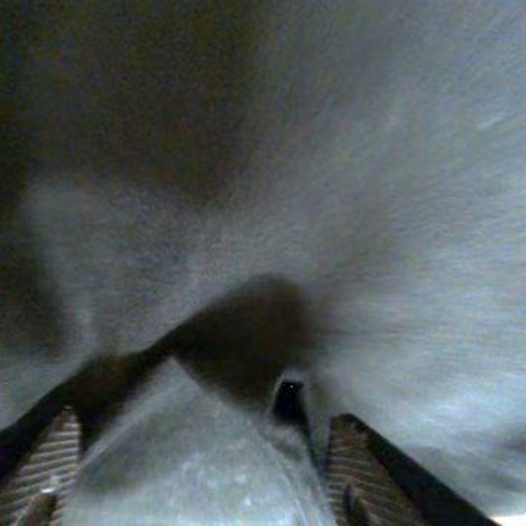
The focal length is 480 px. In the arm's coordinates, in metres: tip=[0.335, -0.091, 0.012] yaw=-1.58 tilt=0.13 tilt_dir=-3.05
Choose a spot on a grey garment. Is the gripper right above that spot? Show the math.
Grey garment: at (32, 174)
Going straight down, the gripper lands at: (199, 383)
Offset right in the picture ≈ -0.029 m
Offset up in the picture ≈ 0.048 m
Picture right, in the arm's axes = (cos(yaw), sin(yaw)) = (cos(-1.58), sin(-1.58)) = (-0.009, -1.000)
Picture up, in the arm's axes = (-sin(yaw), cos(yaw)) = (1.000, -0.009)
Move = offset right · picture right + offset up · picture up = -0.029 · (-0.009, -1.000) + 0.048 · (1.000, -0.009) = (0.048, 0.029) m
New position = tip + move = (0.335, -0.091) + (0.048, 0.029) = (0.383, -0.062) m
Length of the move = √(0.048² + 0.029²) = 0.056 m
Lined up (within 0.02 m)? 0.056 ≥ 0.02, so no
